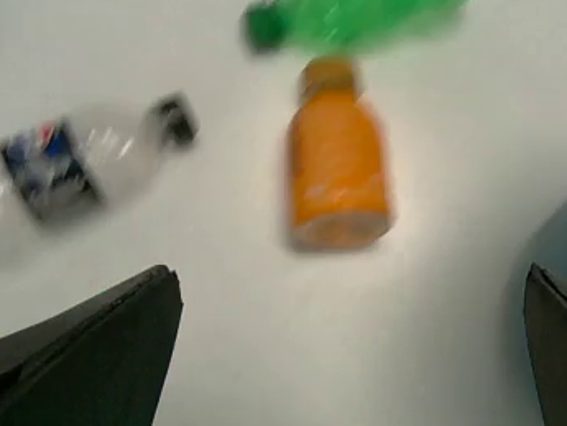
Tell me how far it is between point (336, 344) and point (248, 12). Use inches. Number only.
9.1
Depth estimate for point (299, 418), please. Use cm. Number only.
42.0
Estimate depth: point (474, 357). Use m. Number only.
0.420
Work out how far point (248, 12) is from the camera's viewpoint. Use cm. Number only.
44.6
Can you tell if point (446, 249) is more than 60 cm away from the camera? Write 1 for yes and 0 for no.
0
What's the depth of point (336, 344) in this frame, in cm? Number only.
42.6
